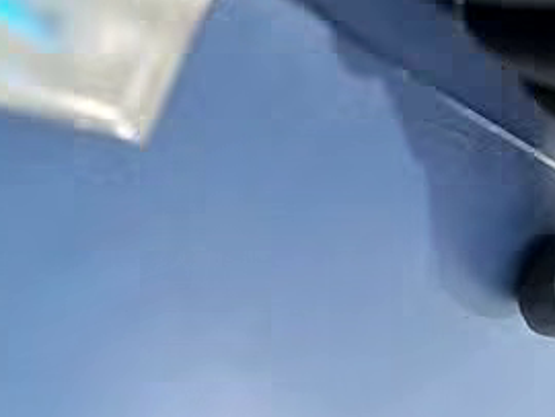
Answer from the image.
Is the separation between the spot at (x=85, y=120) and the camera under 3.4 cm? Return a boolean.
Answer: False
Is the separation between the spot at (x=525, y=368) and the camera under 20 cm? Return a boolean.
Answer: True
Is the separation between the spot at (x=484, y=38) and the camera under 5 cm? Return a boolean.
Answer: False
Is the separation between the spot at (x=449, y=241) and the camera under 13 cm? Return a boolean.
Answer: True
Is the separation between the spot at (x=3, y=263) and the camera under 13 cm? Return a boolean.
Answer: True
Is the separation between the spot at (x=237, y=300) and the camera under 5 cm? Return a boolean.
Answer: False
